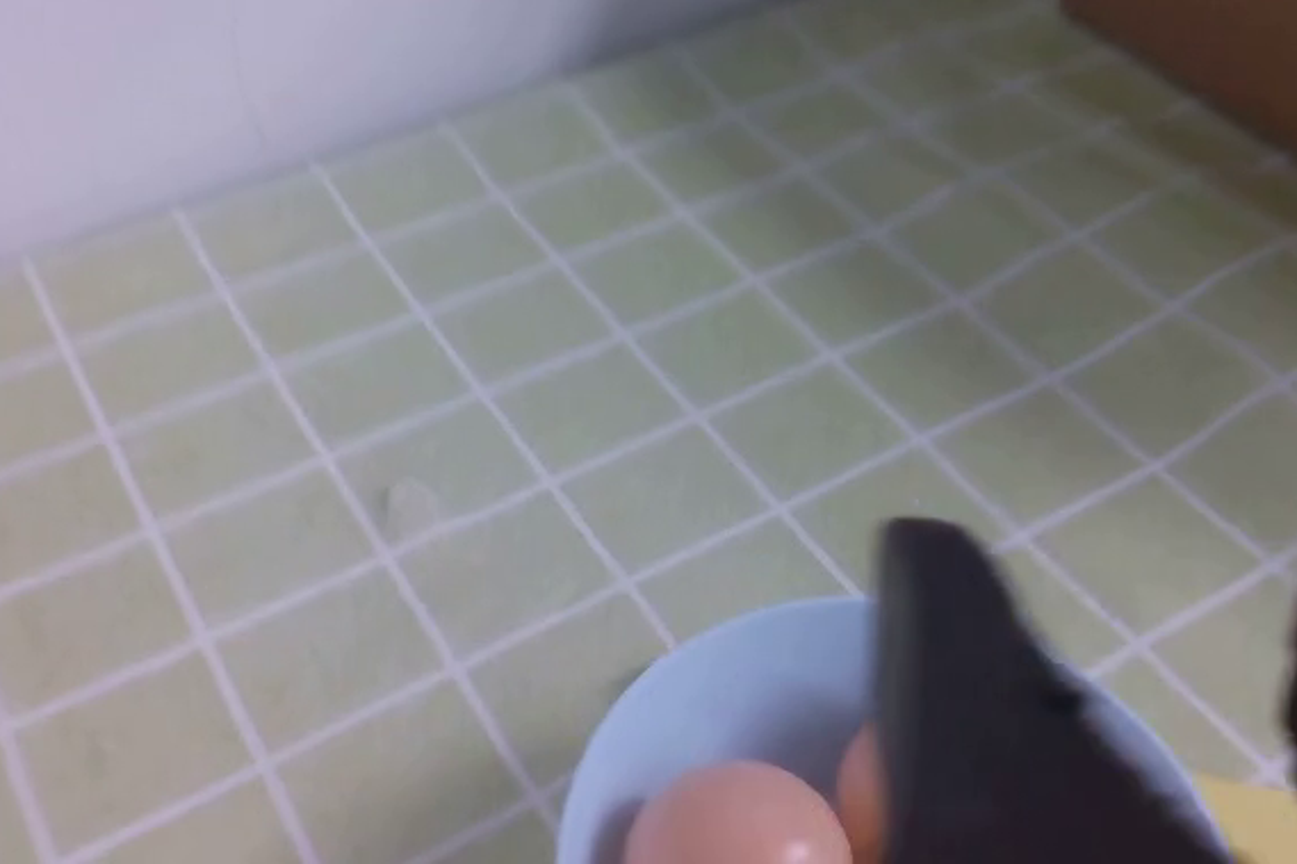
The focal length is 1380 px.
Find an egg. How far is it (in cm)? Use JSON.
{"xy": [741, 812], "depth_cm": 26.2}
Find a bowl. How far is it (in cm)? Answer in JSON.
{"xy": [771, 687], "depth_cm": 28.9}
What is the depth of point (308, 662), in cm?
35.2
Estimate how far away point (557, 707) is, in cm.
34.0
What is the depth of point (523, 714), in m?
0.34
